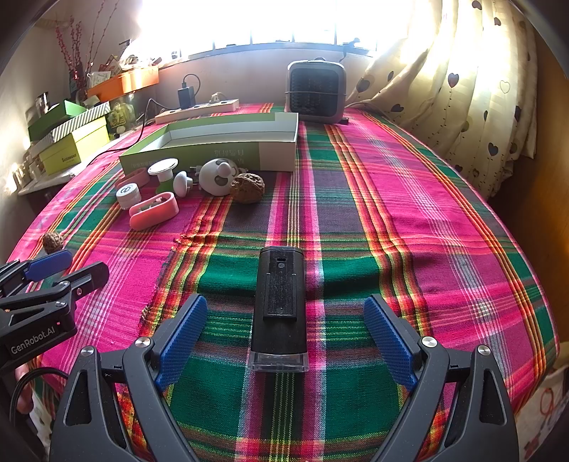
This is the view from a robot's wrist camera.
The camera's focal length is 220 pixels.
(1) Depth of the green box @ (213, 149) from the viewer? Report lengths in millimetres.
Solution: 218 mm.
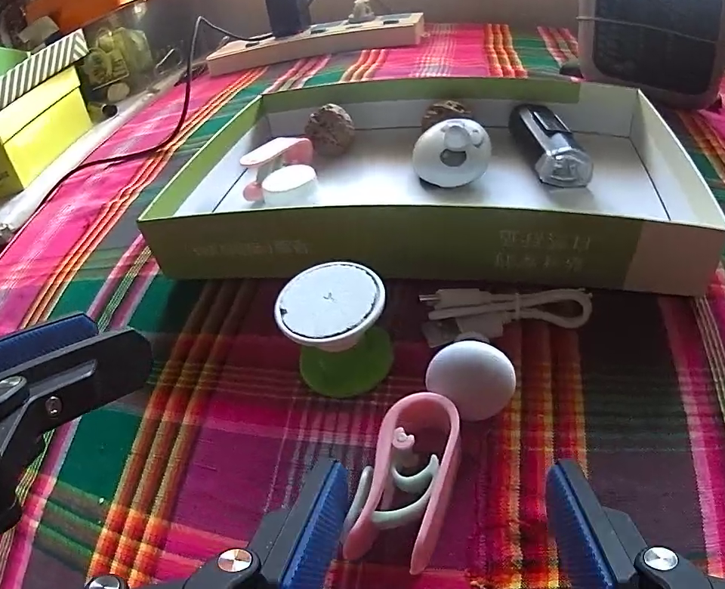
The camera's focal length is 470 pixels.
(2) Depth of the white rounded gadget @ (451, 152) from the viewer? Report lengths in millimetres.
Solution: 218 mm.
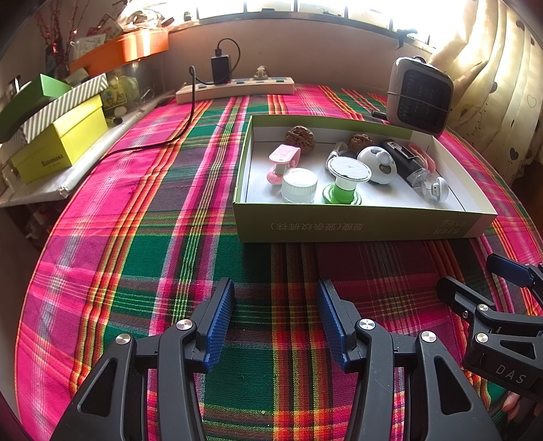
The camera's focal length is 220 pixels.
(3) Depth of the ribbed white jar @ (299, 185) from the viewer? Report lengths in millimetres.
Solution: 154 mm.
